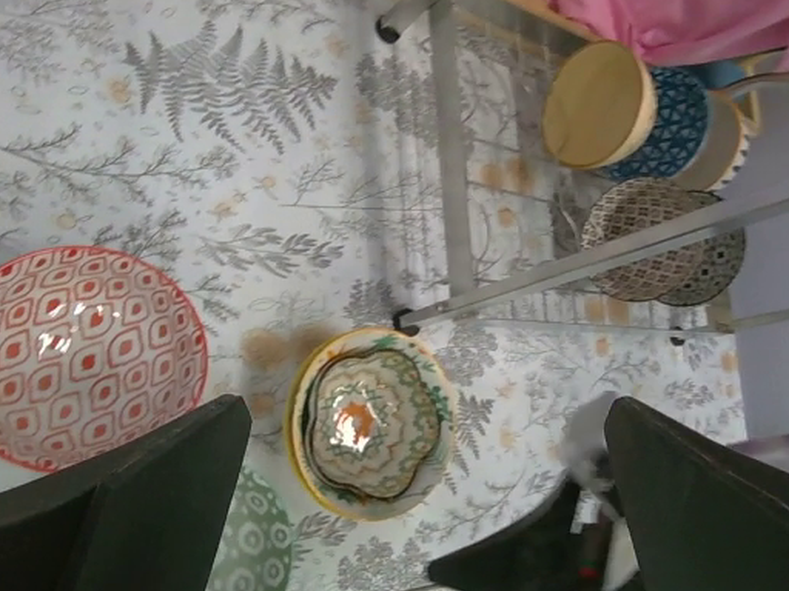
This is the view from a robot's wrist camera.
Operator: I need to center on the yellow-rimmed bowl located at [359, 508]. Shift left or right?
Robot: Left.
Operator: Identify whether the red-patterned bowl located at [74, 351] is left or right of the gripper in the image.
Robot: Left.
